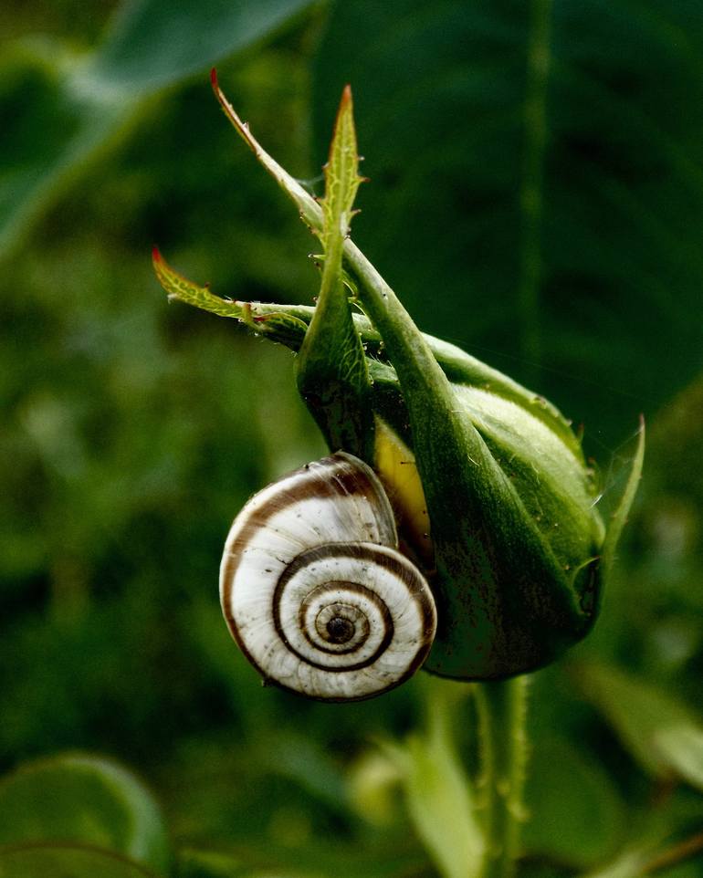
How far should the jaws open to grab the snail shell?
15 mm
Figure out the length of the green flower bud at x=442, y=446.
44 mm
